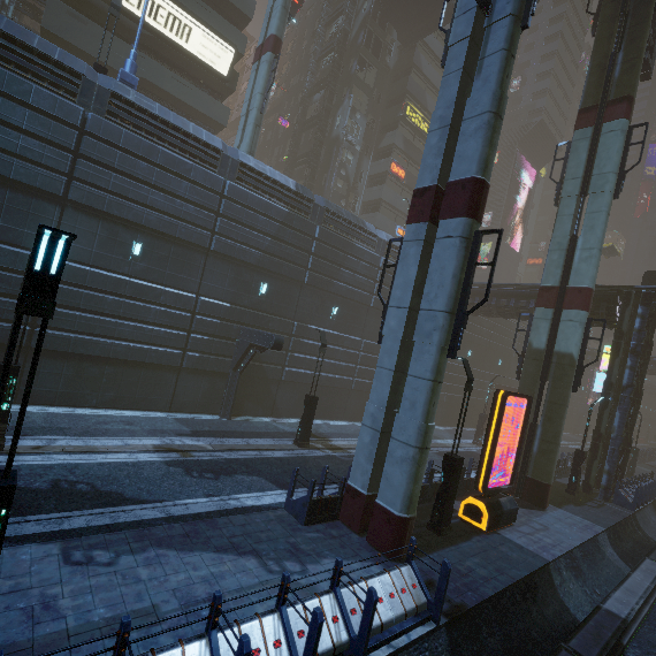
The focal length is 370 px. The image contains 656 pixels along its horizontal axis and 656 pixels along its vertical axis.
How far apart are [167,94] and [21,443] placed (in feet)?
86.0

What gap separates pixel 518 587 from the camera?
9.93 m

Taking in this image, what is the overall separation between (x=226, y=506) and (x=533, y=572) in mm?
9097

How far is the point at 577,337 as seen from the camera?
54.9 ft

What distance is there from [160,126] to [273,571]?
59.1 ft

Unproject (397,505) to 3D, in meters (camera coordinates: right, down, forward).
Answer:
(1.80, 4.60, 9.47)

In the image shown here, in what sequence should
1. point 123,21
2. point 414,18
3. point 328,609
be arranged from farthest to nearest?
point 414,18, point 123,21, point 328,609

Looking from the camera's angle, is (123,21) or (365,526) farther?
(123,21)

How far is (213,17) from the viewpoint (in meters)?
28.2

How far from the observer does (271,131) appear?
159 feet

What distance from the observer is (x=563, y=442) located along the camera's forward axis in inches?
1709

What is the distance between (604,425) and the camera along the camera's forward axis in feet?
69.5

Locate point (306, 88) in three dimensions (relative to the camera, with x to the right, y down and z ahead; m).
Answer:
(-2.32, -25.92, 40.21)

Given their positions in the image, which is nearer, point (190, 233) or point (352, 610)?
point (352, 610)

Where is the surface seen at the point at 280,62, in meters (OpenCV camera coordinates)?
(-6.46, -35.72, 50.13)

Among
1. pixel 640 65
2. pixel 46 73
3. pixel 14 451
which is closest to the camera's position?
pixel 14 451

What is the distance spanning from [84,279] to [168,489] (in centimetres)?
981

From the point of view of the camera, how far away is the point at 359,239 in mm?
25380

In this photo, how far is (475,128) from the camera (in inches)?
395

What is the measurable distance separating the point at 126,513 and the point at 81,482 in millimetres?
1976

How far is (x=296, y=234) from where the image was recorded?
21.4 m

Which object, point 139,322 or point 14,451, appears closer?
point 14,451

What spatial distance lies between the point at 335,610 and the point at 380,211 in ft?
124
